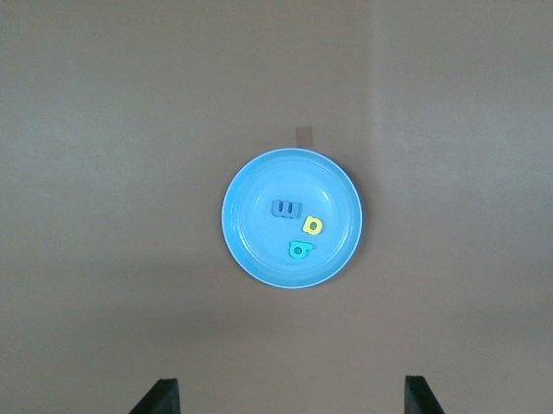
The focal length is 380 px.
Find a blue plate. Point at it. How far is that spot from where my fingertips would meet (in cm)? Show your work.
Where the fingertips would meet: pixel (294, 384), depth ≈ 16.4 cm
Blue plate: pixel (291, 215), depth ≈ 55.1 cm
Forward = object depth − fingertip depth = 55.1 − 16.4 = 38.7 cm
Right of the fingertips ≈ -2.7 cm
Down from the fingertips ≈ -9.8 cm
Distance = √(forward² + right² + down²) = √(38.7² + (-2.7)² + (-9.8)²) = 40.0 cm
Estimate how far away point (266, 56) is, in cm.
53.3
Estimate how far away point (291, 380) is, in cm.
58.7
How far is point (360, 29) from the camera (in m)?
0.528
